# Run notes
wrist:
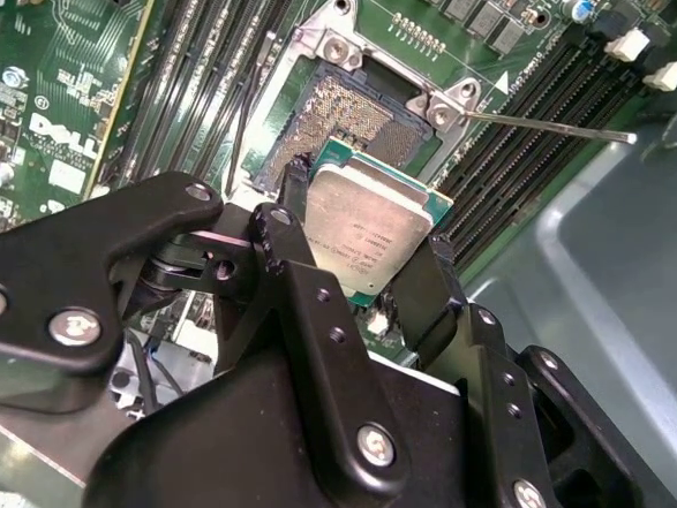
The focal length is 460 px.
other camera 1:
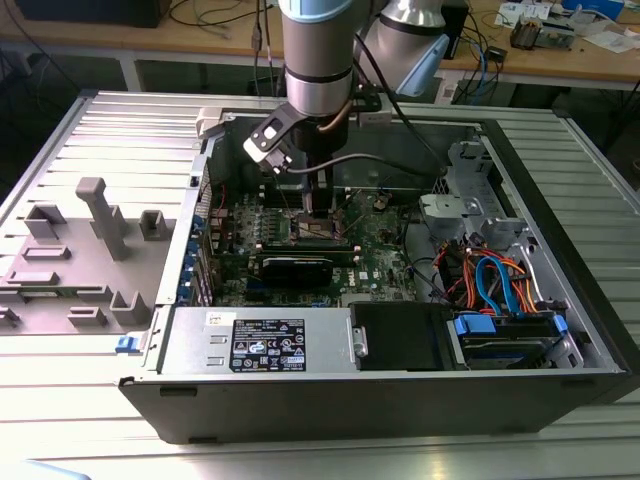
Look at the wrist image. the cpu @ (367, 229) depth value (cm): 14.7
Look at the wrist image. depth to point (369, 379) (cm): 7.3
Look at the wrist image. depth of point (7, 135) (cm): 17.7
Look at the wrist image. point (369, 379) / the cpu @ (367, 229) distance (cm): 7.9
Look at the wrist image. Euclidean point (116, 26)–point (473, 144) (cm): 14.1
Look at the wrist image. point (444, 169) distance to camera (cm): 19.2
